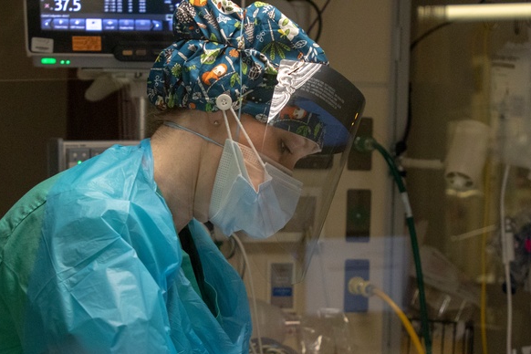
**Question:** Of the iv bag seen at <515, 105> and point <283, 89>, which is a longer way from the camera?
**Answer:** The iv bag seen at <515, 105>

**Question:** Estimate depth: the surgical mask seen at <244, 194>. Give it in metres.
**Answer:** 1.76 m

**Question:** 6.1 m: is the oxygen tubing seen at <412, 234> farther than that from the camera?
**Answer:** No

**Question:** distance from the surgical mask seen at <244, 194> to the oxygen tubing seen at <412, 234>, in metres?
**Answer:** 0.99 m

